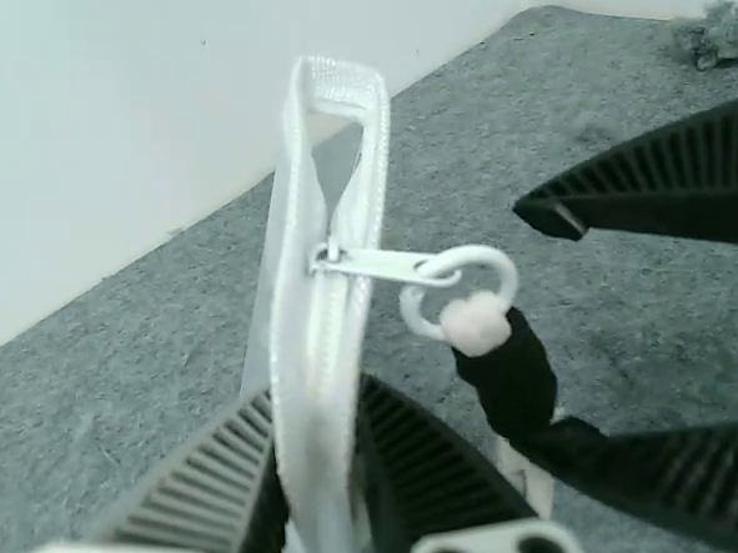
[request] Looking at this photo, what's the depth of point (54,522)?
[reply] roughly 278 mm
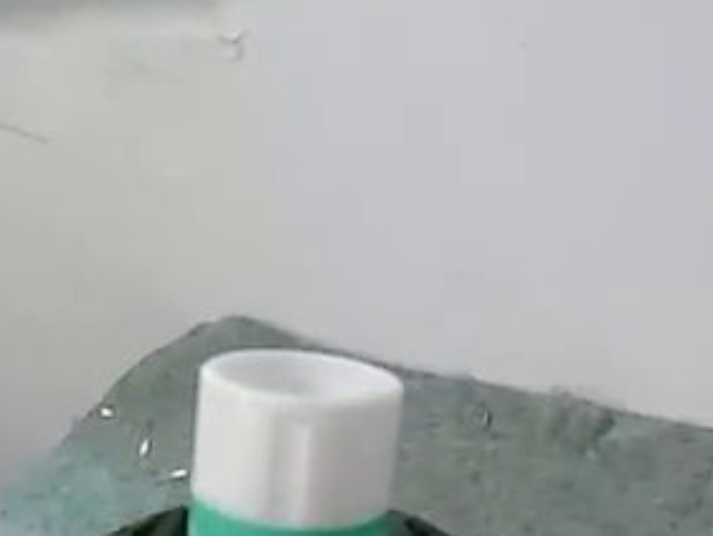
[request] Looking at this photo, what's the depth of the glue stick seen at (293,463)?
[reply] roughly 111 mm
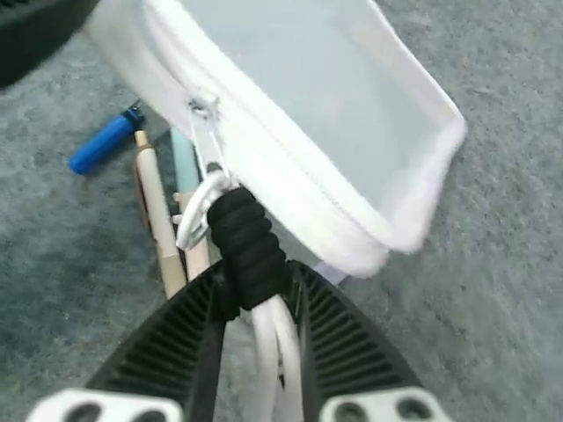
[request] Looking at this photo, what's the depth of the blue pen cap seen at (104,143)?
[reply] roughly 229 mm
